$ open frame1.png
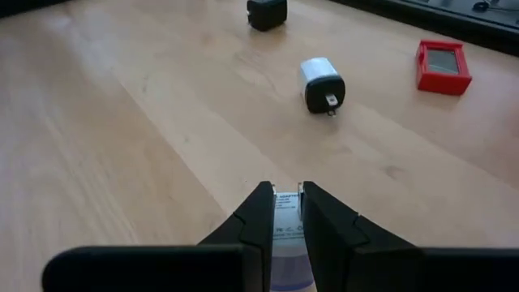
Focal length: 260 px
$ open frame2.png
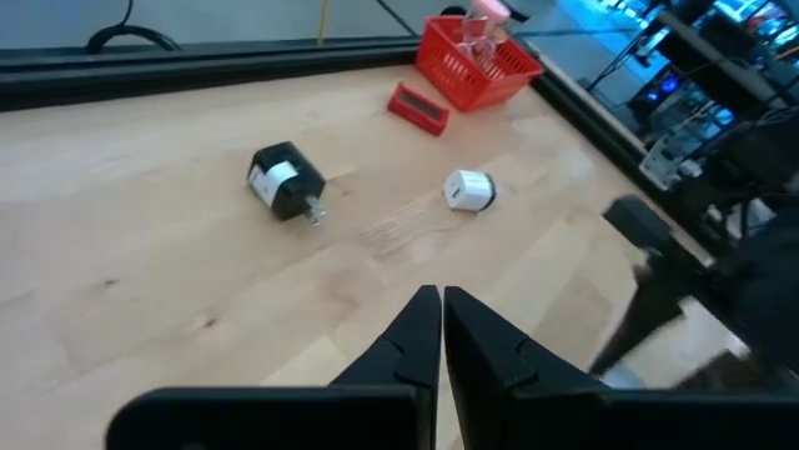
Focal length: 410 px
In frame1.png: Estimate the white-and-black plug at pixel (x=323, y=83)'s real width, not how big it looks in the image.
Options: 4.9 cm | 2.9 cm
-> 2.9 cm
